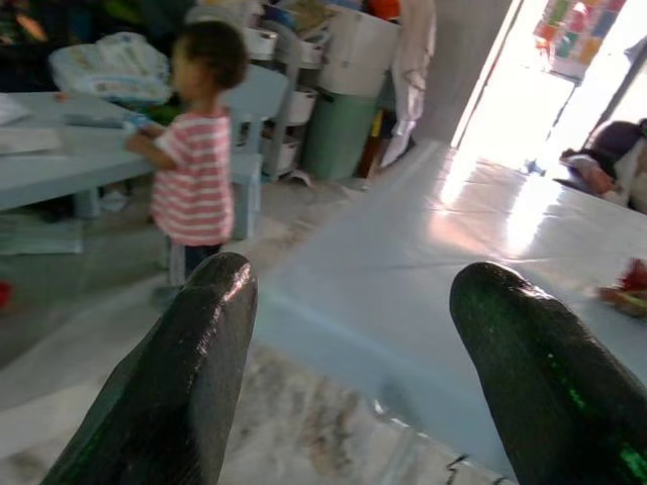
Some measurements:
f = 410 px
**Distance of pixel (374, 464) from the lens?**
975 millimeters.

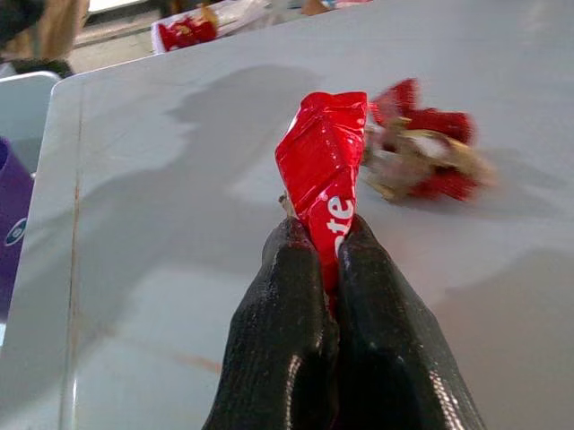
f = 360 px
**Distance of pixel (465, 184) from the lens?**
160 millimeters.

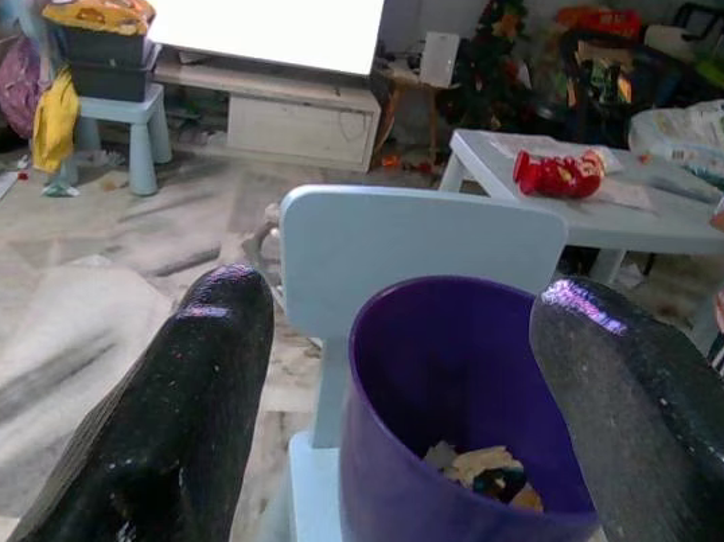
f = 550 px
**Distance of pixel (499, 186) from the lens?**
1210 millimeters.

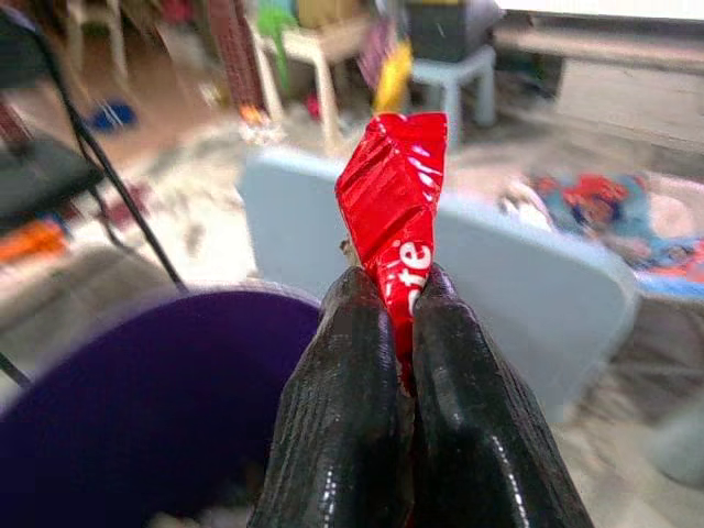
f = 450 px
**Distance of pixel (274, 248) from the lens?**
486 millimeters.

